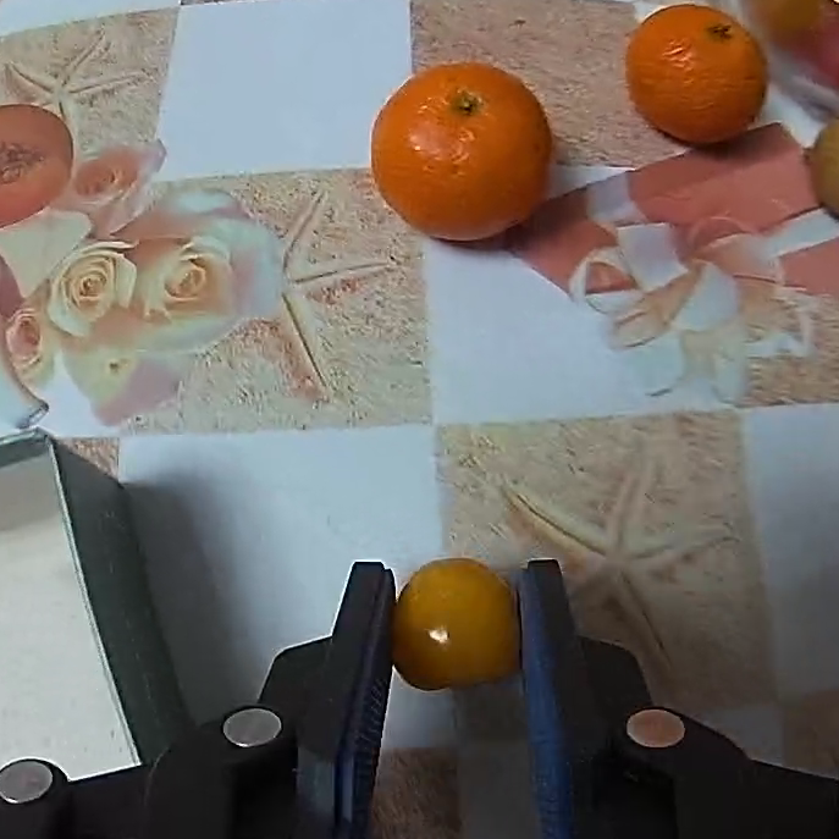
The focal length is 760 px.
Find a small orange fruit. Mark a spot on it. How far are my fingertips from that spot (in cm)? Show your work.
Where the fingertips would meet: pixel (455, 585), depth ≈ 13.1 cm
Small orange fruit: pixel (459, 153), depth ≈ 14.3 cm
Ahead = object depth - fingertip depth = 14.3 - 13.1 = 1.2 cm
Right of the fingertips ≈ 0.1 cm
Down from the fingertips ≈ -8.1 cm
Straight-line distance = √(ahead² + right² + down²) = √(1.2² + 0.1² + (-8.1)²) = 8.2 cm
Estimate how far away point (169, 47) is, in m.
0.184
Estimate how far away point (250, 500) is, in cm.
14.6
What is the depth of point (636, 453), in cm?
15.4
